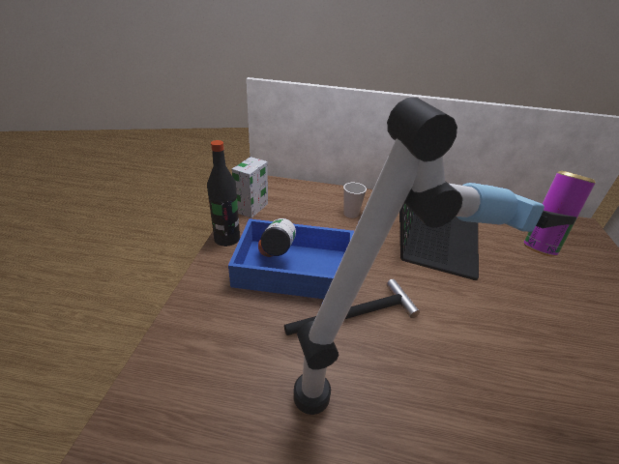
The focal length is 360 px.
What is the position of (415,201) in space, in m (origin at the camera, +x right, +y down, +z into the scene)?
(0.128, -0.037, 0.433)

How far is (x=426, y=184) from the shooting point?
0.418m

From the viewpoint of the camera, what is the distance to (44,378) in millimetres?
1413

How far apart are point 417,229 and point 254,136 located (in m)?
0.681

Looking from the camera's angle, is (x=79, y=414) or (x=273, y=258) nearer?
(x=273, y=258)

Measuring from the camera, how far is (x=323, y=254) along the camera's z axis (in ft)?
3.381

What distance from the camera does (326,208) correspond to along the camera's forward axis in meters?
1.231

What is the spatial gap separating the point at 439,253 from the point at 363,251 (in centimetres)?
65.5

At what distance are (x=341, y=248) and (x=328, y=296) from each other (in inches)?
20.38

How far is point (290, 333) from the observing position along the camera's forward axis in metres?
0.796

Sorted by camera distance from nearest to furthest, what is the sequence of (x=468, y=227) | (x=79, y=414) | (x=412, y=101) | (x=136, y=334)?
(x=412, y=101) < (x=468, y=227) < (x=79, y=414) < (x=136, y=334)

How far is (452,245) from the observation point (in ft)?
3.560

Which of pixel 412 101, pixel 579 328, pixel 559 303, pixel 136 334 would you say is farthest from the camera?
pixel 136 334

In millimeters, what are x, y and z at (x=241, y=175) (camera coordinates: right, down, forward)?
(-205, -170, 1081)

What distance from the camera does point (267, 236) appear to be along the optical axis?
34.08 inches

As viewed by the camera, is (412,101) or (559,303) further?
(559,303)

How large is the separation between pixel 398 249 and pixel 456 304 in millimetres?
235

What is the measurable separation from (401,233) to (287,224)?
0.314 meters

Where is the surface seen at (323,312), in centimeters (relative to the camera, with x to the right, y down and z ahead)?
(2.1, 12.1, 54.0)

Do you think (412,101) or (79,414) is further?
(79,414)

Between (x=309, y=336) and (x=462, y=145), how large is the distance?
3.158 ft

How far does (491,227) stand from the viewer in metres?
1.192

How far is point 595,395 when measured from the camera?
2.394ft
